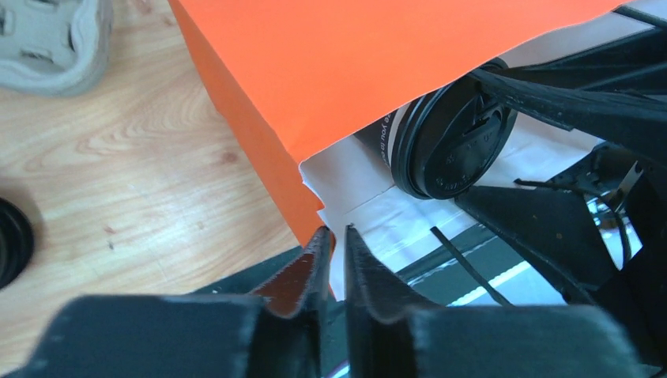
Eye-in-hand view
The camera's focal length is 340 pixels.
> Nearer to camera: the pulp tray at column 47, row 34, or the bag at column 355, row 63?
the bag
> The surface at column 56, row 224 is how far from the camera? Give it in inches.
12.4in
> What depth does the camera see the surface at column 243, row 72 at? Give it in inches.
5.1in
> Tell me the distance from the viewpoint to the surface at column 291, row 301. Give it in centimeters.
7.2cm
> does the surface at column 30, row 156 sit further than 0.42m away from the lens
no
